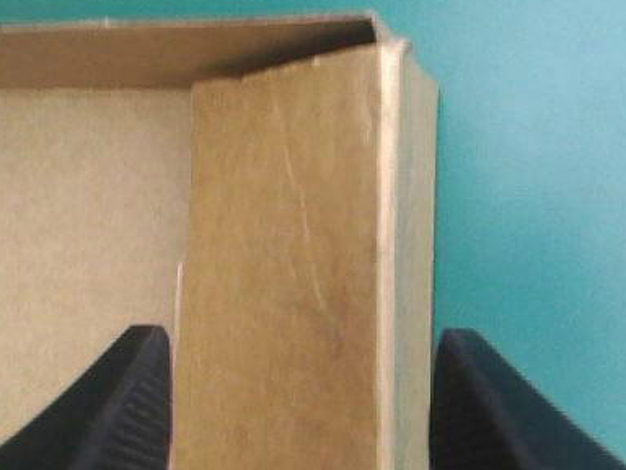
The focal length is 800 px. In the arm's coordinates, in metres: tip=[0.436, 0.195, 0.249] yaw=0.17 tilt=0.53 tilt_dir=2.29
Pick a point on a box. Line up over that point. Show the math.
Box: pixel (2, 195)
Where the gripper would land: (386, 331)
Error right in the picture ≈ -0.168 m
Error up in the picture ≈ 0.037 m
Picture right, in the arm's axes = (cos(yaw), sin(yaw)) = (cos(0.17), sin(0.17)) = (0.986, 0.169)
Picture up, in the arm's axes = (-sin(yaw), cos(yaw)) = (-0.169, 0.986)
Move = error right · picture right + error up · picture up = -0.168 · (0.986, 0.169) + 0.037 · (-0.169, 0.986) = (-0.172, 0.008) m
Target = tip + move = (0.436, 0.195) + (-0.172, 0.008) = (0.264, 0.203) m
Length of the move = √((-0.172)² + 0.008²) = 0.172 m
Lined up before moving (within 0.02 m)? 0.172 ≥ 0.02, so no
